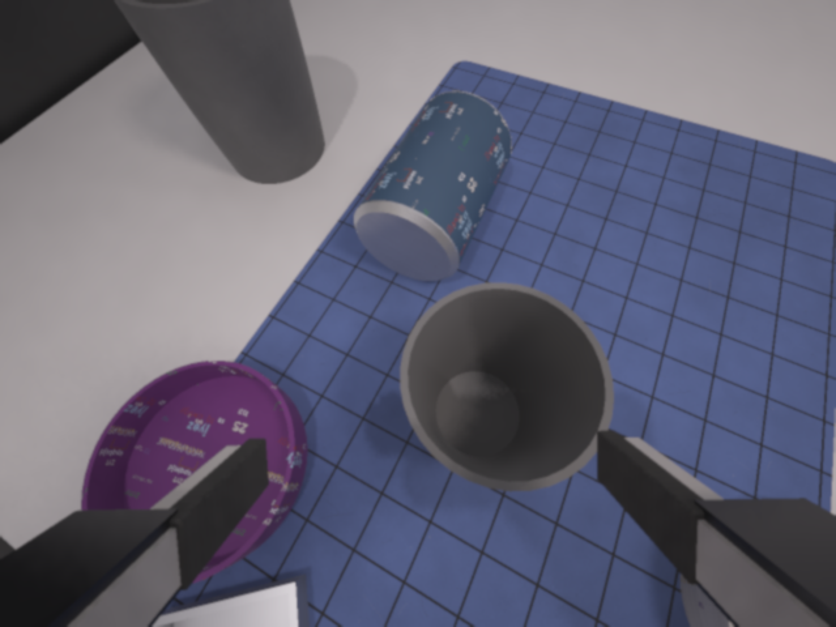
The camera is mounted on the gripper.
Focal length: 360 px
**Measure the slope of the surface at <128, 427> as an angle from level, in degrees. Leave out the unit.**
87

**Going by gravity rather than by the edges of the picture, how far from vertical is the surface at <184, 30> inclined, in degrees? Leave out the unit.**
0

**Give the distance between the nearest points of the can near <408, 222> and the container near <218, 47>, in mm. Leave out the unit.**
82

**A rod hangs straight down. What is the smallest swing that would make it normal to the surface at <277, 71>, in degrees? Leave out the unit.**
88

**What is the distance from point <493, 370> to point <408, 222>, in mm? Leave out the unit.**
102

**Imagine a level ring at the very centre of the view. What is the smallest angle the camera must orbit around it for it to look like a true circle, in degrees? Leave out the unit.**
25

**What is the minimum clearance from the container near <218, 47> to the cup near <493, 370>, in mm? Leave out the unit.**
197

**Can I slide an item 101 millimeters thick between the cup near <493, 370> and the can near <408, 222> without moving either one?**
no

